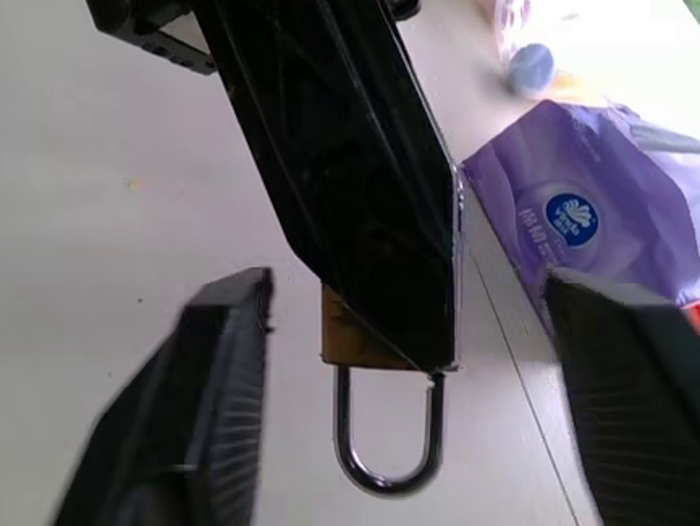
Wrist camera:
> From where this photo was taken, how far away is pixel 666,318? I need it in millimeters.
78 millimetres
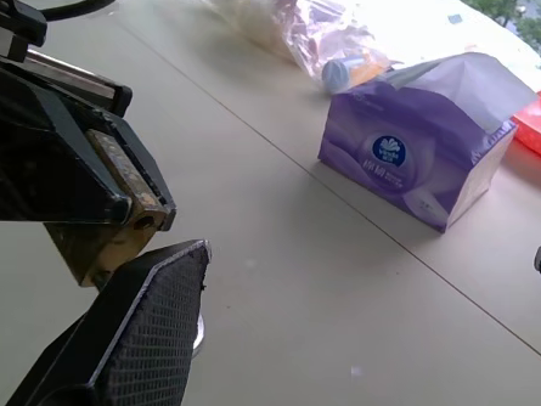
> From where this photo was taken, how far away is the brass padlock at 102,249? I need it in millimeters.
112 millimetres
